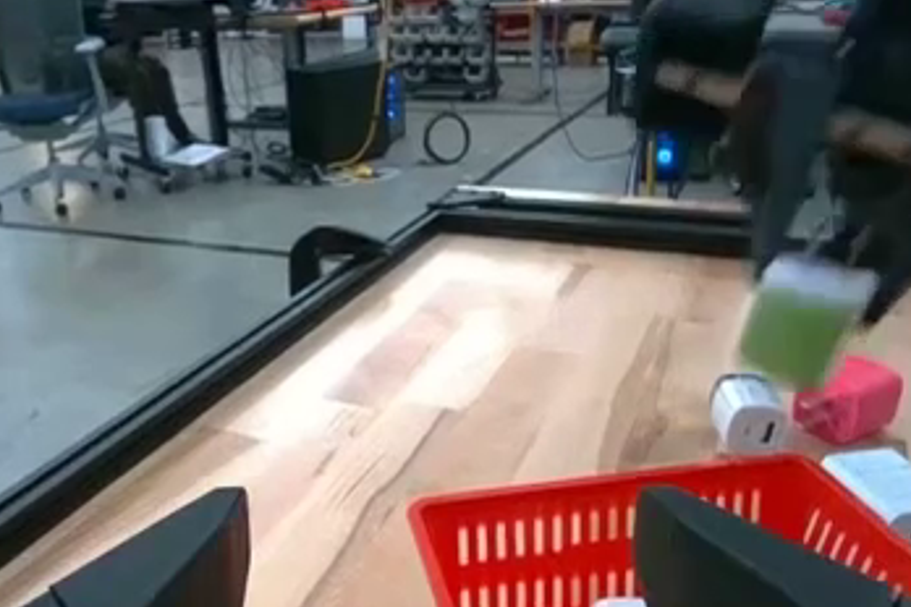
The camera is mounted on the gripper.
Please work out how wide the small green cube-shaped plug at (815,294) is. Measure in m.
0.030 metres
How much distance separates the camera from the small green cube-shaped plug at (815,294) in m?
0.261 metres
